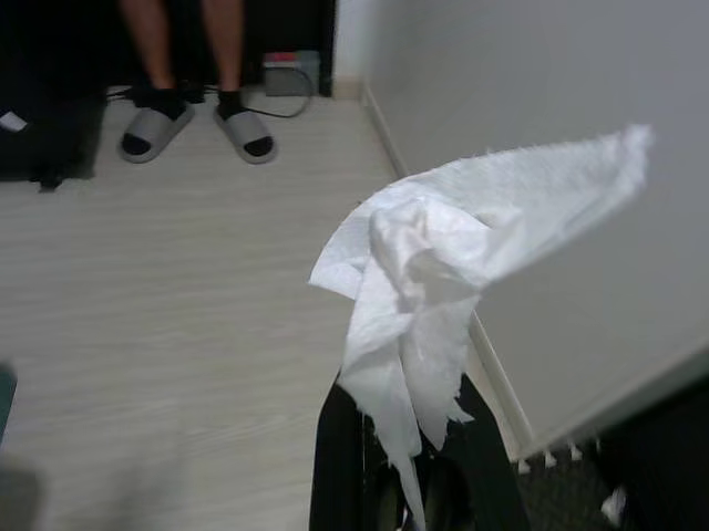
What's the distance to the point at (x=67, y=394) from the camera position?
A. 149 cm
B. 83 cm

B

Find which of the point at (x=414, y=316) and the point at (x=136, y=426) lies farther from the camera.
A. the point at (x=414, y=316)
B. the point at (x=136, y=426)

B

Work out whether the point at (x=382, y=431) or the point at (x=605, y=498) is the more distant one.
A. the point at (x=605, y=498)
B. the point at (x=382, y=431)

A

Give me the direct distance from the point at (x=360, y=410) to the point at (x=136, y=426).
A. 131 cm
B. 90 cm

B

I'd like the distance from the camera to the point at (x=360, y=410).
A. 15 cm
B. 7 cm
C. 10 cm

B

Depth estimate for the point at (x=165, y=420), please.
A. 47 cm
B. 82 cm
C. 16 cm
D. 27 cm

B

